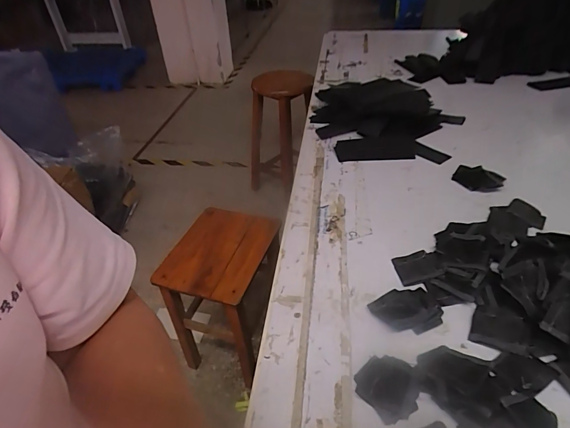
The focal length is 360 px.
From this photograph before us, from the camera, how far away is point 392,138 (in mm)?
771

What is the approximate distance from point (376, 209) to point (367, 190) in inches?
2.35

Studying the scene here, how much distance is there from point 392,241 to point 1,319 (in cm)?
45.8

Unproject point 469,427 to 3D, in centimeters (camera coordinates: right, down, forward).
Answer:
(16.5, 19.0, 31.9)

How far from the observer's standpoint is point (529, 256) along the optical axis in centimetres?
41.4

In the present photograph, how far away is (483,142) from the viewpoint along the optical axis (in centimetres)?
76.9

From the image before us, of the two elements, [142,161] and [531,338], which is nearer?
[531,338]

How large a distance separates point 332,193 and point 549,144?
1.671ft

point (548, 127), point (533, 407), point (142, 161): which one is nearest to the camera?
point (533, 407)

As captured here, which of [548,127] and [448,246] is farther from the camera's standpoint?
[548,127]

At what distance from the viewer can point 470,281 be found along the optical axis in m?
0.435

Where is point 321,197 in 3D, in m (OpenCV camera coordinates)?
(0.063, -0.028, 0.623)

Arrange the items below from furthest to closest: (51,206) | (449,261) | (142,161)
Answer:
(142,161) → (449,261) → (51,206)

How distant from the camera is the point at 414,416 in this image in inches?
13.25

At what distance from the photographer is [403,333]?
1.324 feet

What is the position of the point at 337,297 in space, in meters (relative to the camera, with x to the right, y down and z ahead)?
(0.066, 0.105, 0.450)

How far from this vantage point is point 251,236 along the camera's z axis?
1005mm

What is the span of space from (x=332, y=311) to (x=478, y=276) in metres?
0.182

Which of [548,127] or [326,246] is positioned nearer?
[326,246]

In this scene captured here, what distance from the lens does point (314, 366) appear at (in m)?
0.379

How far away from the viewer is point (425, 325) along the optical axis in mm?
409

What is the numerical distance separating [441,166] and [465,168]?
0.141ft

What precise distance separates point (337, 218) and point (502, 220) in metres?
0.248
